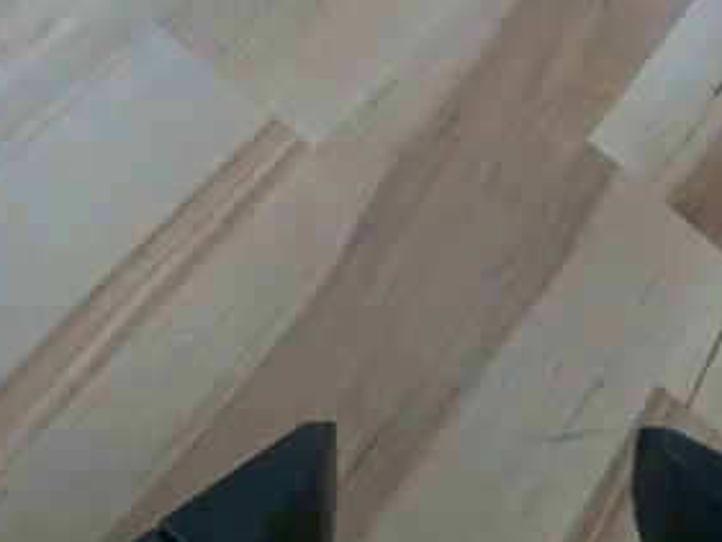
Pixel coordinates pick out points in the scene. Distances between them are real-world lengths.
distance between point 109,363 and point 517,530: 3.3 inches
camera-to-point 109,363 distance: 6.2 inches
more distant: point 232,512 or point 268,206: point 268,206
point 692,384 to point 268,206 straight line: 3.9 inches
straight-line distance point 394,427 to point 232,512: 3.5 inches
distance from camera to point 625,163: 7.8 inches
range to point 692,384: 7.1 inches
